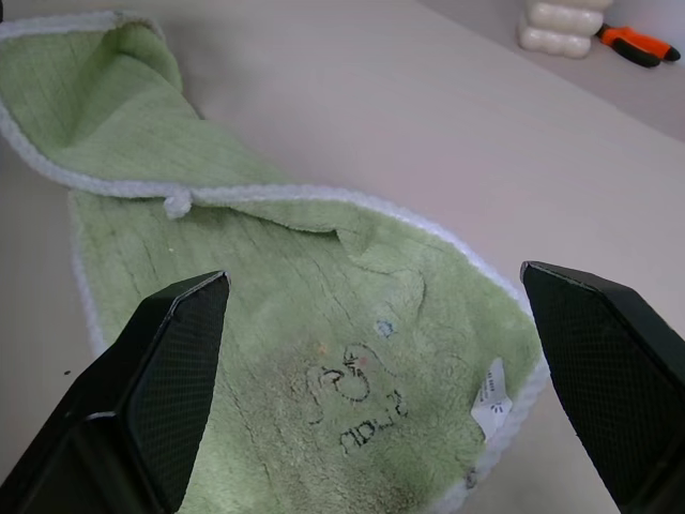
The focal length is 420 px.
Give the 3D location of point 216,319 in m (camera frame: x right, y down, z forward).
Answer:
(-0.027, 0.014, 0.093)

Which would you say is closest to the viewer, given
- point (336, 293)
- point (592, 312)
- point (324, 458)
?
point (592, 312)

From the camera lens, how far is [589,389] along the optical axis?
0.076m

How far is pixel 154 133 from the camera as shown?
294 millimetres

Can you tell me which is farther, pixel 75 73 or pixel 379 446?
pixel 75 73

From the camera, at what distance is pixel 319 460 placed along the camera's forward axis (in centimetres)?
18.2

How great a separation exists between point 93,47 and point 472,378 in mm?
321

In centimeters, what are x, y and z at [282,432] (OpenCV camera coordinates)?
(-2.6, 7.9, 18.9)

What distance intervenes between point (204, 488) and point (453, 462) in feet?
0.348

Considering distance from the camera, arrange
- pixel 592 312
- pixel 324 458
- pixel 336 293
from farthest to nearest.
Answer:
1. pixel 336 293
2. pixel 324 458
3. pixel 592 312

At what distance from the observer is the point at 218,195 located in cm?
24.5

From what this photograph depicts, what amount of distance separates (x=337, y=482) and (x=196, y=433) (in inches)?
4.78

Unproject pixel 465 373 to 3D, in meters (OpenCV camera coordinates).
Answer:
(0.063, 0.059, 0.213)

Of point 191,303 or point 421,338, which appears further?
point 421,338

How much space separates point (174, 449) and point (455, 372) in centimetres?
17.1

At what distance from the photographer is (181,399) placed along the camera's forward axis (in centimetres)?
7.1

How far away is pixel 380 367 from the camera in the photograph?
211 millimetres

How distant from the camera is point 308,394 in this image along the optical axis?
0.656 ft

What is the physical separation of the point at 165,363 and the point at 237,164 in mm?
253

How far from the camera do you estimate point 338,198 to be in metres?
0.249

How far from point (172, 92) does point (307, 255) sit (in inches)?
7.16

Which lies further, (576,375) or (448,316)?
(448,316)

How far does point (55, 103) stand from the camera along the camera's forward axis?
0.278 metres
